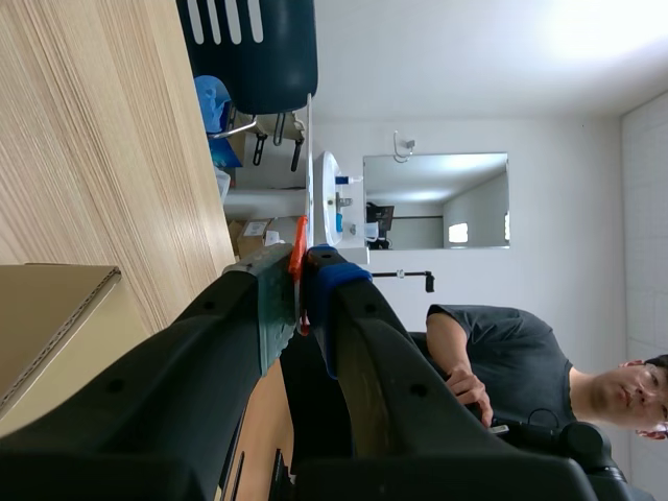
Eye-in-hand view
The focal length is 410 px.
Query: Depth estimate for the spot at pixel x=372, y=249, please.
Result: 9.4 feet
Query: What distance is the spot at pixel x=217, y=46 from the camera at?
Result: 3.5 feet
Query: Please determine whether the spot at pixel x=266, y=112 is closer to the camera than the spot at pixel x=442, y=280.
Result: yes
